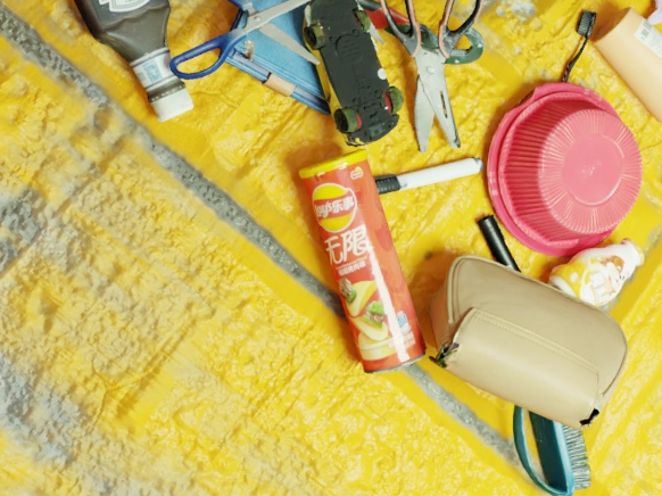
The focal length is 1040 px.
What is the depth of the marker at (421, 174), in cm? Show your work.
Edges: (376, 186), (482, 164)
Physical span across the line of sight ≈ 11.4 cm
Span in pixels = √((482 - 376)² + (186 - 164)²) = 108 px
Depth = focal length · physical span / span in pixels = 1040 · 11.4 / 108 = 109.8 cm
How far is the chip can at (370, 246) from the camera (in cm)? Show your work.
Edges: (330, 160), (395, 368)
Physical span across the line of sight ≈ 21.8 cm
Span in pixels = √((395 - 330)² + (368 - 160)²) = 218 px
Depth = focal length · physical span / span in pixels = 1040 · 21.8 / 218 = 104.0 cm
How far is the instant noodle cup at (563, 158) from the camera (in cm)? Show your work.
Edges: (561, 81), (561, 256)
Physical span across the line of sight ≈ 19.0 cm
Span in pixels = 256 - 81 = 175 px
Depth = focal length · physical span / span in pixels = 1040 · 19.0 / 175 = 112.9 cm
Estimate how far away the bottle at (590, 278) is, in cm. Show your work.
Edges: (627, 238), (583, 302)
Physical span across the line of sight ≈ 8.5 cm
Span in pixels = √((627 - 583)² + (302 - 238)²) = 78 px
Depth = focal length · physical span / span in pixels = 1040 · 8.5 / 78 = 113.3 cm
